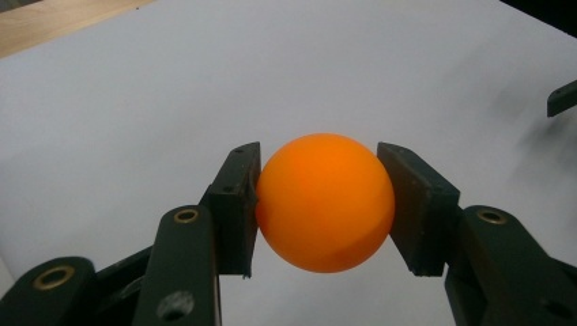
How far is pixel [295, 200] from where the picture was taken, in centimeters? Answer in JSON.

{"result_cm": 8.0}

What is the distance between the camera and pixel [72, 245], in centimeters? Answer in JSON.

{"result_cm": 19.3}

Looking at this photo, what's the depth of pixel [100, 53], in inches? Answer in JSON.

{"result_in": 11.2}

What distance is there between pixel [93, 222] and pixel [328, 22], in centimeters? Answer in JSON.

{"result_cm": 30.9}

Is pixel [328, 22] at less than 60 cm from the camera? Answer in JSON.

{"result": true}

